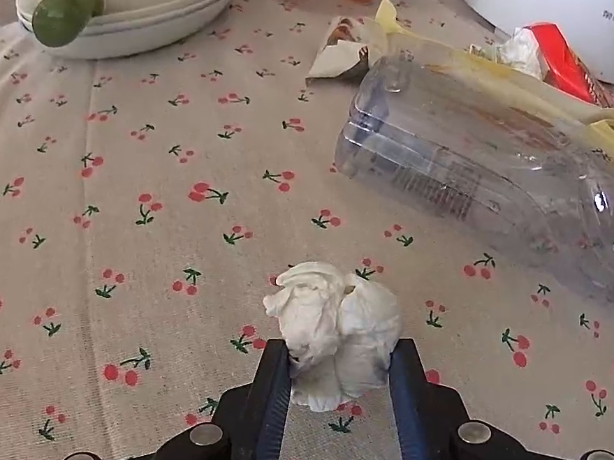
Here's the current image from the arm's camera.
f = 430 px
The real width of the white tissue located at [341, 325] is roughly 33 mm.
